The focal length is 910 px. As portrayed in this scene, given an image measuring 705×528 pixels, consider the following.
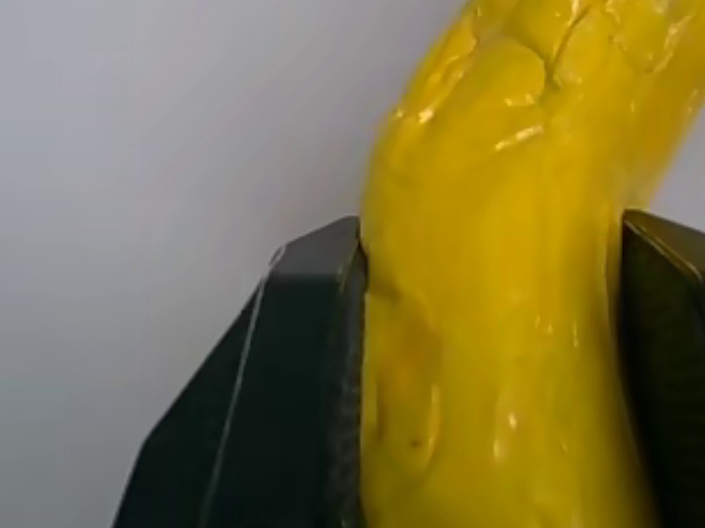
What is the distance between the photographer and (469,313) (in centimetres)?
7.3

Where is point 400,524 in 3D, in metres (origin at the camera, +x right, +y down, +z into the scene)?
(0.004, 0.019, 0.070)

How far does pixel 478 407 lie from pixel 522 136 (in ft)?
0.08

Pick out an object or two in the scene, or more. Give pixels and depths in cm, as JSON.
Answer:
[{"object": "yellow banana", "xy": [655, 115], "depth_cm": 8.5}]

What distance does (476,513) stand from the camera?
0.07m

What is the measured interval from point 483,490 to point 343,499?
1.1 cm

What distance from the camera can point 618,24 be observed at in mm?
81

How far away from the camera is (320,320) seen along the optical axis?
68mm

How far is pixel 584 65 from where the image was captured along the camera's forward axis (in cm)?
8.0

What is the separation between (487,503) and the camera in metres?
0.07

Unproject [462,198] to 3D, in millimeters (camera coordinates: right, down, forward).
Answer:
(9, -6, 77)

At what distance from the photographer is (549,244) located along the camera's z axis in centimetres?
7.6

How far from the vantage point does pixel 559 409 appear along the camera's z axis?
71mm
